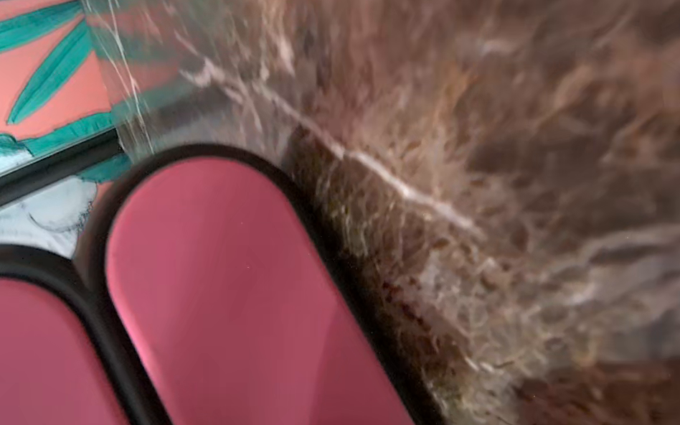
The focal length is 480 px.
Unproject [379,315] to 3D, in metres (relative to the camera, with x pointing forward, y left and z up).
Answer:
(0.140, -0.011, -0.027)

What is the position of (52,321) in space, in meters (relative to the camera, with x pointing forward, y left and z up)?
(0.118, 0.070, -0.024)

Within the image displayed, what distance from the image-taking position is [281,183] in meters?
0.139

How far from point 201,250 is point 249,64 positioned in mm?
52

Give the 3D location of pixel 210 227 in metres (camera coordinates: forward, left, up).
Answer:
(0.126, 0.034, -0.003)

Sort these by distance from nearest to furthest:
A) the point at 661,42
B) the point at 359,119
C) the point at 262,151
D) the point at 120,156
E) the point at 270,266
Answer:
the point at 661,42, the point at 359,119, the point at 270,266, the point at 262,151, the point at 120,156

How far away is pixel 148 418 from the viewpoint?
118 mm

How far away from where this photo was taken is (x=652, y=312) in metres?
0.063

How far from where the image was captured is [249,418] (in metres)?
0.117

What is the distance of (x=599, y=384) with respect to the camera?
77 millimetres

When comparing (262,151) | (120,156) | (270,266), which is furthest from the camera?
(120,156)

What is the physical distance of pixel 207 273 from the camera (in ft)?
0.404

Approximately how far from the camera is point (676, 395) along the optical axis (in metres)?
0.066

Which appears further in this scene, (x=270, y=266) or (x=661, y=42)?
(x=270, y=266)

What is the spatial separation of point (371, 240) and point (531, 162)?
6.0 centimetres

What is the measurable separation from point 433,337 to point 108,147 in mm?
646

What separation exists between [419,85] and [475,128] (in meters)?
0.013

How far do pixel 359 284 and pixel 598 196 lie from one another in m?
0.088

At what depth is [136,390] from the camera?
4.68 inches

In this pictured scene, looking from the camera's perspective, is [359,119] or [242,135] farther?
[242,135]

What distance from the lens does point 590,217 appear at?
6.4cm

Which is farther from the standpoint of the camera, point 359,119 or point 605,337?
point 359,119

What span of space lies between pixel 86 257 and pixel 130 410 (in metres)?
0.037
